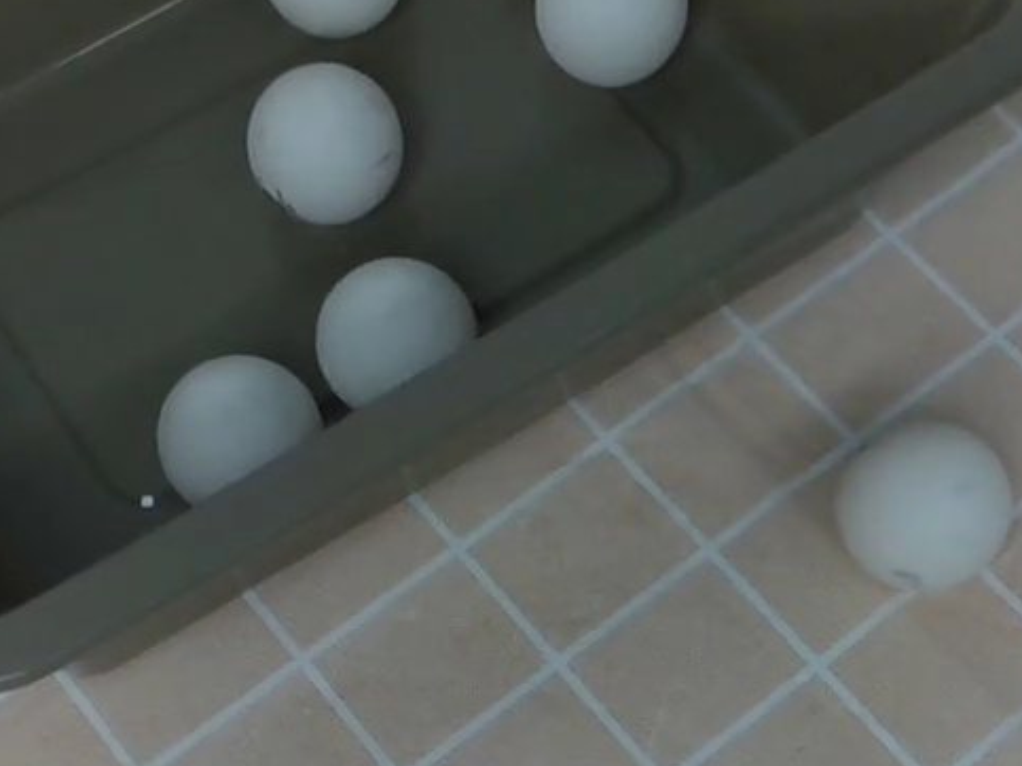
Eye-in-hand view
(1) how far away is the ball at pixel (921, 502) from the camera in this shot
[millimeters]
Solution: Depth: 447 mm.
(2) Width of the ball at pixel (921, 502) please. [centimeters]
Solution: About 4.0 cm, judging by the image.
